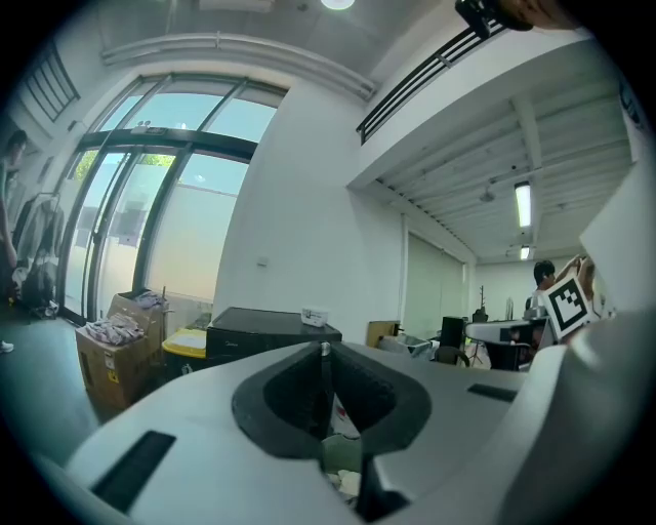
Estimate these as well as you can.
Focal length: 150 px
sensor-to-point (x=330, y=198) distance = 1.86 m
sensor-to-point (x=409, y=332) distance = 2.55 m
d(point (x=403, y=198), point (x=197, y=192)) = 3.09 m
